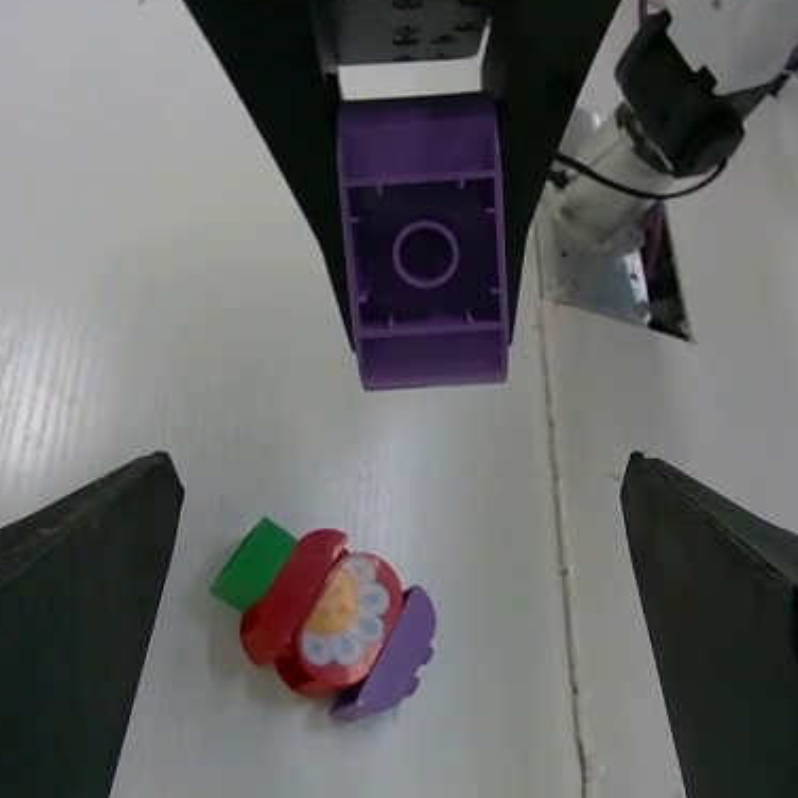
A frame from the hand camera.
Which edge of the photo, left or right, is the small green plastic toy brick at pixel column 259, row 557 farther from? right
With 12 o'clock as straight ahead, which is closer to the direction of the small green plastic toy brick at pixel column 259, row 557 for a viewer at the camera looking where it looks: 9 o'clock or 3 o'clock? 9 o'clock
